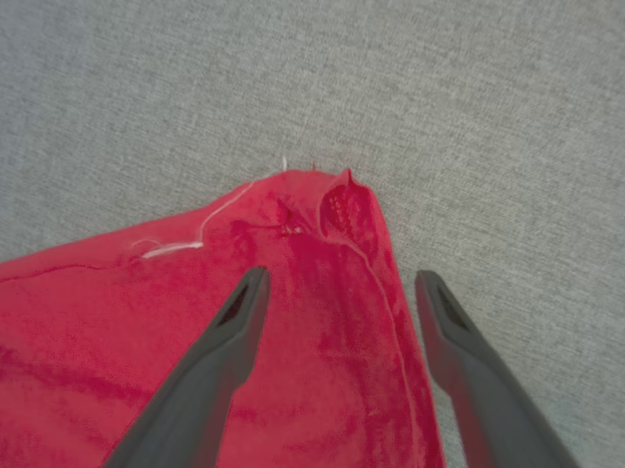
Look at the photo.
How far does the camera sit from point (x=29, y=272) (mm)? roughly 160 millimeters
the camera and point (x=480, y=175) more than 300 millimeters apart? nope
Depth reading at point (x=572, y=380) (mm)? roughly 124 millimeters
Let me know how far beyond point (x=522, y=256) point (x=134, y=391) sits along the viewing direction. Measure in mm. roughly 25 millimeters
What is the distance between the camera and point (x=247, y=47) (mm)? roughly 142 millimeters
